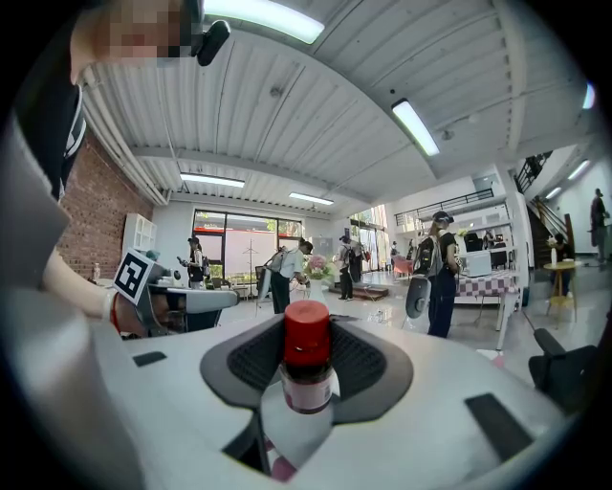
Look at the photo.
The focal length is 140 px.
For the log: distance between the point at <239, 180> and the point at <313, 256>? Report lengths in metres. 2.58
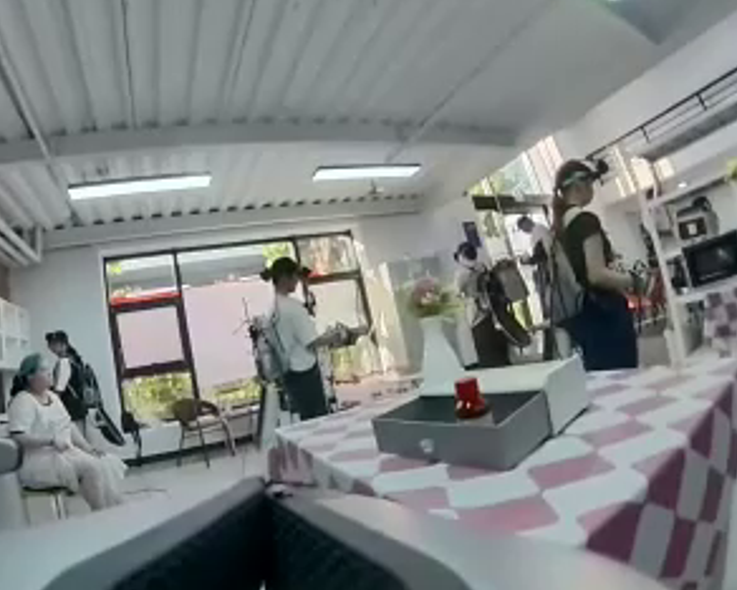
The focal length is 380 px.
For the log: distance between the point at <3, 296> and the point at <215, 369>? Report lengths in metres. 2.74
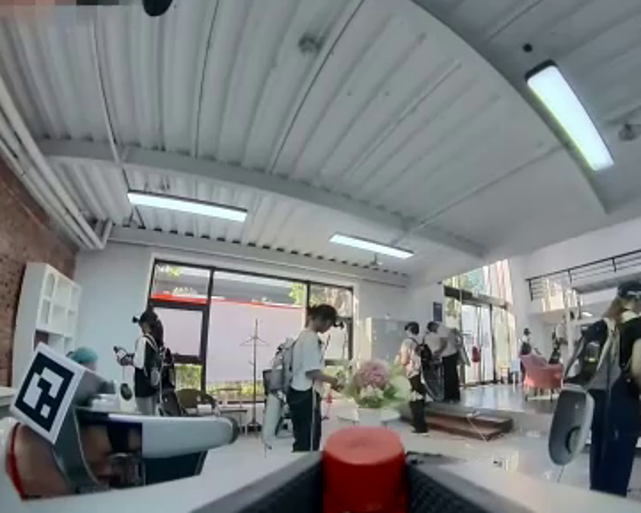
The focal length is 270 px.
For the log: distance between the point at <206, 254> and the point at <231, 391>? Report lengths in metres. 2.23
